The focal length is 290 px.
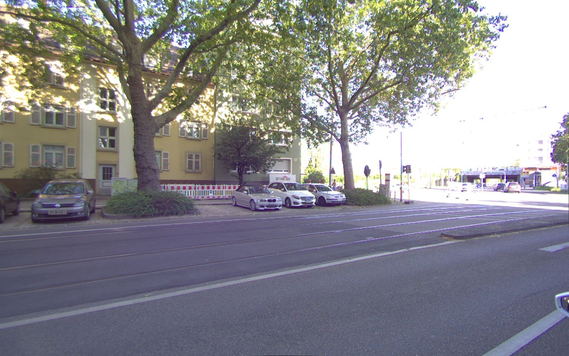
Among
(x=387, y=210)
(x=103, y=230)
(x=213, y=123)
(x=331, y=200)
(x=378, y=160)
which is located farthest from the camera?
(x=213, y=123)

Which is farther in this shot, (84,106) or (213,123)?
(213,123)

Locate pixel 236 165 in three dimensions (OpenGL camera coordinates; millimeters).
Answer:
(-4132, 1206, -24273)

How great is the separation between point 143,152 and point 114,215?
130 inches

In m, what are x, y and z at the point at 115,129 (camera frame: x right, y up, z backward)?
(-13.81, 3.88, -23.50)

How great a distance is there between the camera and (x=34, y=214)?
34.7ft

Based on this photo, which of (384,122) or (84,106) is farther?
(384,122)

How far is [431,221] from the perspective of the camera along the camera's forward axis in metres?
10.6

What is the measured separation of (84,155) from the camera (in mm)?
22327

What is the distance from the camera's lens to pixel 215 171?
1091 inches

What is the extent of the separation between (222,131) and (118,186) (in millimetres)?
13672

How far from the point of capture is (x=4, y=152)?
65.5 ft

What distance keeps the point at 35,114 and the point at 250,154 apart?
15.5m

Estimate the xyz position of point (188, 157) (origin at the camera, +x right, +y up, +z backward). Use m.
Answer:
(-8.97, 2.01, -26.77)

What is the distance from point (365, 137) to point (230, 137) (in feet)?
38.6

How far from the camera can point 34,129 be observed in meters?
20.9

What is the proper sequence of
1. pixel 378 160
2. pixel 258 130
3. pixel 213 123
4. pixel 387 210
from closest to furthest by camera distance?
pixel 387 210
pixel 378 160
pixel 258 130
pixel 213 123

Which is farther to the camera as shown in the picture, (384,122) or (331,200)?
(384,122)

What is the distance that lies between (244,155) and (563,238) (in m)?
20.9

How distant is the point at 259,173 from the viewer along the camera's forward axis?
99.4ft

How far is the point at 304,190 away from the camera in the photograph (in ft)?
59.5

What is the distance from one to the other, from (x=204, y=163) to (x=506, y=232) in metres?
24.0

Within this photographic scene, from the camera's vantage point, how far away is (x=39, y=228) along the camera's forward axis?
28.6ft
